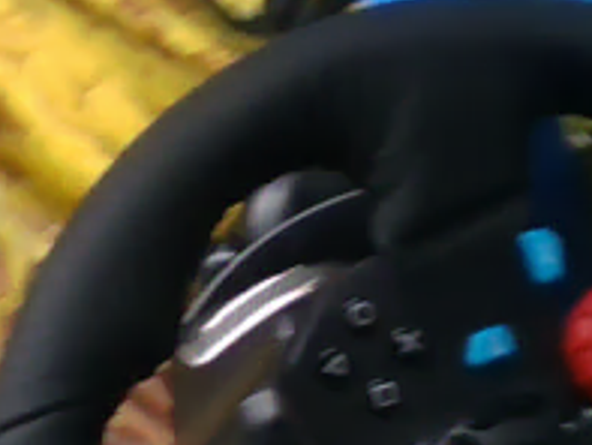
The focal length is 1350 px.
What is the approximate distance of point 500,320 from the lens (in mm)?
340

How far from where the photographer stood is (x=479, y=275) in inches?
13.41

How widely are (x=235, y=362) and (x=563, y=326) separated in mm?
102

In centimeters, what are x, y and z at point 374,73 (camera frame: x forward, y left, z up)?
(33.4, -1.9, 3.6)

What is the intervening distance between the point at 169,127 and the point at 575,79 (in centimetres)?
10.3

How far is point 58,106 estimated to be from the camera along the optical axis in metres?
0.62

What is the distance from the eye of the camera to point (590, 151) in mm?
481

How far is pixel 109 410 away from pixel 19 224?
1.156 feet

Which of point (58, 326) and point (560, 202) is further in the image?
point (560, 202)

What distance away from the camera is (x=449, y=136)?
0.34 m

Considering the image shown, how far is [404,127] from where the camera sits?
13.24 inches

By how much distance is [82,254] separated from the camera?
30.9 cm

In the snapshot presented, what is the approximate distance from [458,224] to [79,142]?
30.3cm

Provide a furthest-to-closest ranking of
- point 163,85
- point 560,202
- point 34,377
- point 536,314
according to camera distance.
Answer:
point 163,85, point 560,202, point 536,314, point 34,377

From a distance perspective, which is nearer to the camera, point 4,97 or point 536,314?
point 536,314

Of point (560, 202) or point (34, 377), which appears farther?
point (560, 202)

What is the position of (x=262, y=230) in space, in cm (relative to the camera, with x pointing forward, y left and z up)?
(39.6, 1.0, -0.2)

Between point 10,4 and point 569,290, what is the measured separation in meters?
0.37

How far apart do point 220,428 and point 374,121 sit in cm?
12.8

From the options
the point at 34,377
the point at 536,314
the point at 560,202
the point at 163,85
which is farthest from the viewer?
the point at 163,85

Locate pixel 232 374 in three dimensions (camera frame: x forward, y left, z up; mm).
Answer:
(412, 19, -46)

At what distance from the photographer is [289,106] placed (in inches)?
12.98

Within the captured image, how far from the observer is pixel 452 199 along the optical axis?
1.113 feet
